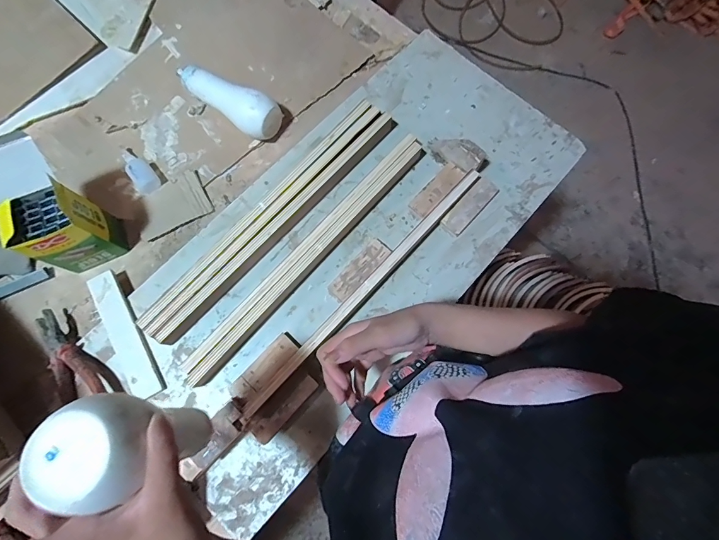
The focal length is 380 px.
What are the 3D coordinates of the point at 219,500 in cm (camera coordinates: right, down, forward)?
(-17.5, 28.8, 47.0)

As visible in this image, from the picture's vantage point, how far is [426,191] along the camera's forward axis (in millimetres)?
572

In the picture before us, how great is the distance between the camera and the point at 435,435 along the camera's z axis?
10.98 inches

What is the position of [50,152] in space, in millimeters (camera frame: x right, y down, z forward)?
(-504, -191, 615)

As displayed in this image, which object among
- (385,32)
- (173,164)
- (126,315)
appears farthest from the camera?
(385,32)

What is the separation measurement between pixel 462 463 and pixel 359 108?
525mm

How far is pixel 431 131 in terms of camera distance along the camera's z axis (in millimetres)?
620

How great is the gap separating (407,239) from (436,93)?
0.281 m

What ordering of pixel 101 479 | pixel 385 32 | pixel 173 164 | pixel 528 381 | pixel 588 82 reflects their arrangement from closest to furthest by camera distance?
1. pixel 101 479
2. pixel 528 381
3. pixel 173 164
4. pixel 385 32
5. pixel 588 82

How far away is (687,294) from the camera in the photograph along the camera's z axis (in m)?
1.454

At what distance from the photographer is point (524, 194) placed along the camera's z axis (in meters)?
0.590

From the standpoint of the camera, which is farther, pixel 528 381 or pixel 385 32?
pixel 385 32

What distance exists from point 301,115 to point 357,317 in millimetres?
365

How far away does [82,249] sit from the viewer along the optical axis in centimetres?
52.2

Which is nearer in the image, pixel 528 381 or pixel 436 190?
pixel 528 381

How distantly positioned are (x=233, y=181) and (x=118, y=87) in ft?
0.857

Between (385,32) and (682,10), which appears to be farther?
(682,10)

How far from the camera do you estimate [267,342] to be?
0.524m

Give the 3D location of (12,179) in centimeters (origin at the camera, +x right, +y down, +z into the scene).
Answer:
(-42.1, -11.0, 45.7)

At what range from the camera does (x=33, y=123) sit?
0.618 metres

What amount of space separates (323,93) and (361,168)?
17.2 centimetres

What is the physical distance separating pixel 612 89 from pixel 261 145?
1.735 metres

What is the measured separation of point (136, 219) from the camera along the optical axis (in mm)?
582
